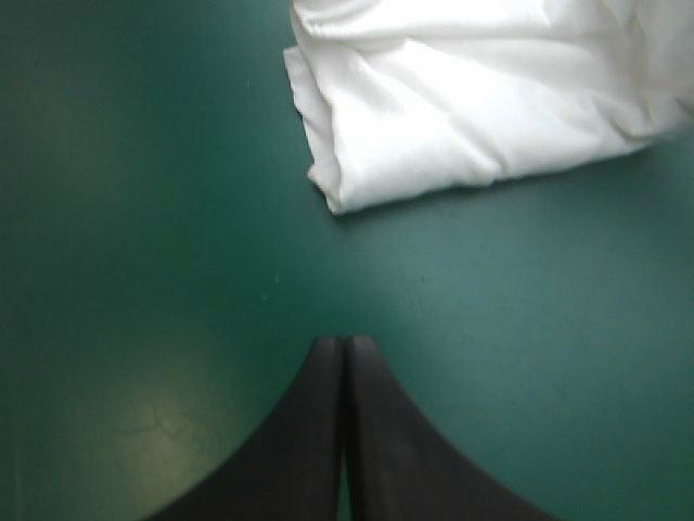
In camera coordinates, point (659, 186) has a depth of 32.1 centimeters.
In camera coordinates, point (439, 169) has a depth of 32.6 centimeters.
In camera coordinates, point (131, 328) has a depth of 33.2 centimeters.
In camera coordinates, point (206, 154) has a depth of 34.4 centimeters.
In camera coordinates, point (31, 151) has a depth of 35.3 centimeters.
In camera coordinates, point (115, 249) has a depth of 34.0 centimeters.
